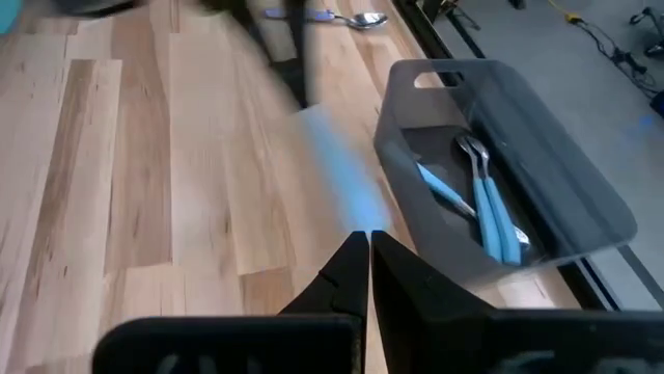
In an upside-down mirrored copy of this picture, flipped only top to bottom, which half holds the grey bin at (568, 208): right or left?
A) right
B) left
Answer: A)
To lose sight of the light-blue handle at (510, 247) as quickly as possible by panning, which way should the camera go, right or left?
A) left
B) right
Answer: A)
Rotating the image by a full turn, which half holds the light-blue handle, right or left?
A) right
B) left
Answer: A)
